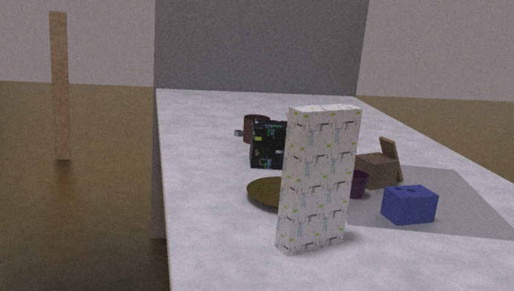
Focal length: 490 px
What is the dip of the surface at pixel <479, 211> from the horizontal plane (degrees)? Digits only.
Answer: 0
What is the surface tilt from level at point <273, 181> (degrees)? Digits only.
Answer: 20
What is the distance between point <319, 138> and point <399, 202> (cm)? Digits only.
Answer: 27
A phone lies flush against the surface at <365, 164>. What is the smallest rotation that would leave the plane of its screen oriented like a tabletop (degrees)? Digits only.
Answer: 89
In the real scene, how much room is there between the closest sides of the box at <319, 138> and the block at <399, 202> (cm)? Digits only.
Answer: 14
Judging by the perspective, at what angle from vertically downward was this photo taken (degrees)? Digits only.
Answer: 73
